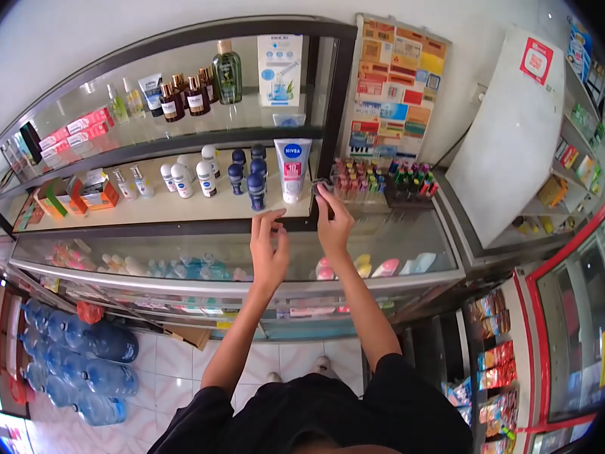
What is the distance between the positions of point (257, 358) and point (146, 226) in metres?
1.060

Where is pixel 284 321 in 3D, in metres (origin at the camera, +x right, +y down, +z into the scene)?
(-0.086, 0.468, 1.091)

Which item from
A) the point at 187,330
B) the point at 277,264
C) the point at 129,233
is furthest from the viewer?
the point at 187,330

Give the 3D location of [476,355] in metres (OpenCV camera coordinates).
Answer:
(0.568, 0.404, 0.504)

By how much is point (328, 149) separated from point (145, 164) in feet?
2.027

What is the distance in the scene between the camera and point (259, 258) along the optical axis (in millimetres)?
384

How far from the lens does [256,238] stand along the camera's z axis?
1.288 feet

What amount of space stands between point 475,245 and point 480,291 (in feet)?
2.661

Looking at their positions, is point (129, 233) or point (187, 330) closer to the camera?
point (129, 233)

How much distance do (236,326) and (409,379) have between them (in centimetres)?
82.7

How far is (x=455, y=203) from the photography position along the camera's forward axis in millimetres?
687

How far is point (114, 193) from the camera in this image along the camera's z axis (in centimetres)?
51.2

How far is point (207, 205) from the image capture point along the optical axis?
56.7 centimetres

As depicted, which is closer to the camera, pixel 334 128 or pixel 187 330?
pixel 334 128

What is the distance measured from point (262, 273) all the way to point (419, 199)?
54.0cm

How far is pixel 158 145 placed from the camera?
1.582 ft

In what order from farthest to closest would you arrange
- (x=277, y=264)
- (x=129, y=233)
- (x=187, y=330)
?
1. (x=187, y=330)
2. (x=129, y=233)
3. (x=277, y=264)

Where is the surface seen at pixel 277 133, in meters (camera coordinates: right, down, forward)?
(-0.056, -0.221, 0.519)

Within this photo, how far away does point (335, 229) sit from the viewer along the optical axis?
44.8 cm

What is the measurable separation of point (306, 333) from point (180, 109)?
1.232 m

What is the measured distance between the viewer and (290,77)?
37.6 cm

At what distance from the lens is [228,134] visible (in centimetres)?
49.7
